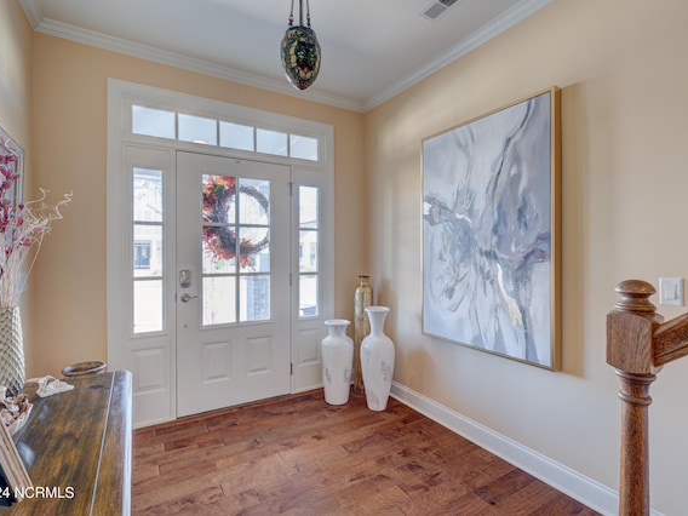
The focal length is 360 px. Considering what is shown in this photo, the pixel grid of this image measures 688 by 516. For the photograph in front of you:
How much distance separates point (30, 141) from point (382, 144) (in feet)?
8.48

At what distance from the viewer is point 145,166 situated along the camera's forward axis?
270cm

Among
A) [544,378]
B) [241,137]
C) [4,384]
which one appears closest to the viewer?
[4,384]

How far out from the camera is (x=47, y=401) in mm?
1368

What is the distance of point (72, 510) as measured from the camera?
77cm

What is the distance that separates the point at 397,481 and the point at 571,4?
2791 millimetres

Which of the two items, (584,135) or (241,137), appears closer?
(584,135)

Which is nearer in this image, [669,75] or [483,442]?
[669,75]

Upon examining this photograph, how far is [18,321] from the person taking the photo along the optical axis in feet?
4.60

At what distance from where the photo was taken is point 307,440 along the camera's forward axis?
8.18 ft

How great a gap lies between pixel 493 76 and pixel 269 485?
111 inches

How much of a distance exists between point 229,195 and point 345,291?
4.50 feet

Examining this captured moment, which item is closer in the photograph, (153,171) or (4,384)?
(4,384)

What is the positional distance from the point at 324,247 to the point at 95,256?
1.76 meters

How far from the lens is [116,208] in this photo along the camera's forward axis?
260 centimetres

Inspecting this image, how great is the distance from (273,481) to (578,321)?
6.21ft

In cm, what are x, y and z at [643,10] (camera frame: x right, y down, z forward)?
(139, -115, 165)

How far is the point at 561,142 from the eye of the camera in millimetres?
1948

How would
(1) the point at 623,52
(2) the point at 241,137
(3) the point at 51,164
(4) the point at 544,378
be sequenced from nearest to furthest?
(1) the point at 623,52 → (4) the point at 544,378 → (3) the point at 51,164 → (2) the point at 241,137

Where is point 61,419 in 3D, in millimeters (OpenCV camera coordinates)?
(-929, 532, 1219)

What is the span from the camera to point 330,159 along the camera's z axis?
3.44m

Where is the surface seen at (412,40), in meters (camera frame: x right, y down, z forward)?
(0.48, -1.53, 2.53)

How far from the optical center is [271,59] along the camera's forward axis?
2806 mm
